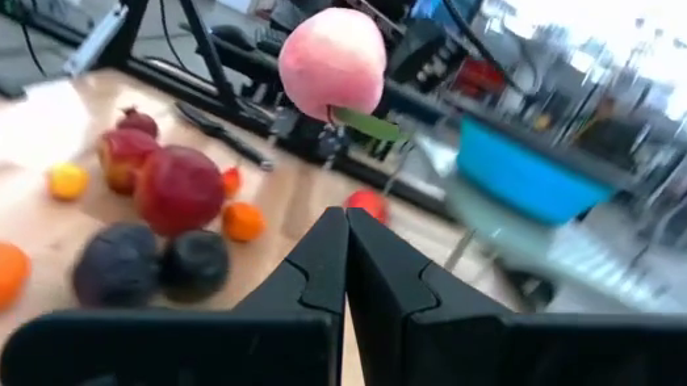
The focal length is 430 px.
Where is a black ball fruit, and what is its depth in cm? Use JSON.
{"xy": [116, 268], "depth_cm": 26.6}
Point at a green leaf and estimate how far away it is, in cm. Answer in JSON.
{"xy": [367, 124], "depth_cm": 29.8}
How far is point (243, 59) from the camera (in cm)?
107.7
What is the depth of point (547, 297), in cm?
63.9
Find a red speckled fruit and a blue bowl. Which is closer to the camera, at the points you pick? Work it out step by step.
Red speckled fruit: pixel (180, 194), depth ≈ 36.6 cm
Blue bowl: pixel (533, 184), depth ≈ 42.8 cm
Compare the depths: 36.6 < 42.8
Closer: red speckled fruit
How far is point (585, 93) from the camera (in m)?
4.049
